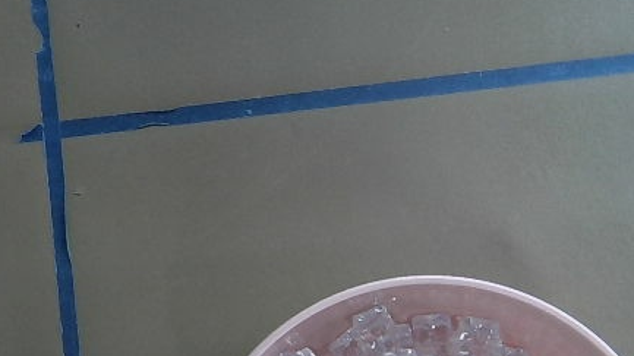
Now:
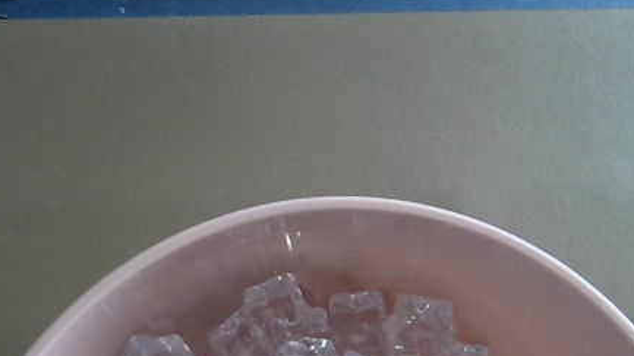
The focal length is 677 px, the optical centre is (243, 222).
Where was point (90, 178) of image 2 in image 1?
[236, 235]
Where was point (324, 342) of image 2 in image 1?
[409, 351]
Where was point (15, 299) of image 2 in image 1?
[192, 322]
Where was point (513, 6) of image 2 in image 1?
[547, 79]
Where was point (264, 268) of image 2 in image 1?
[366, 304]
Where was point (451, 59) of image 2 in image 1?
[499, 125]
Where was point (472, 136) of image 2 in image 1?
[517, 184]
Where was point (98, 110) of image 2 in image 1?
[238, 186]
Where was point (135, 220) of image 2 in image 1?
[269, 263]
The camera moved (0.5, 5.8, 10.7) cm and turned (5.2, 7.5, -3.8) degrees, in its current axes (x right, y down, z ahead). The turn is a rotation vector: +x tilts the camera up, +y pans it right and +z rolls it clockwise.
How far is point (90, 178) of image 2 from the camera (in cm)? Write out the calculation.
Same point in image 1: (236, 235)
Lens distortion: small
Without the rotation = (236, 235) rotated by (-5.2, -7.5, 3.8) degrees = (144, 294)
Parallax in y = 294 - 178 = 116 px
Pixels from centre = 294 - 222 = 72 px
Depth = (focal length · move down - pixels from centre · move ahead) / parallax = (677 · 5.8 - 72 · 10.7) / 116 = (3926.6 - 770.4) / 116 = 3156.2 / 116 = 27.2 cm
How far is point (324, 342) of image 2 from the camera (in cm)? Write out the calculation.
Same point in image 1: (409, 351)
Lens distortion: small
Without the rotation = (409, 351) rotated by (-5.2, -7.5, 3.8) degrees = (309, 420)
Parallax in y = 420 - 342 = 78 px
Pixels from centre = 420 - 222 = 198 px
Depth = (focal length · move down - pixels from centre · move ahead) / parallax = (677 · 5.8 - 198 · 10.7) / 78 = (3926.6 - 2118.6) / 78 = 1808 / 78 = 23.2 cm
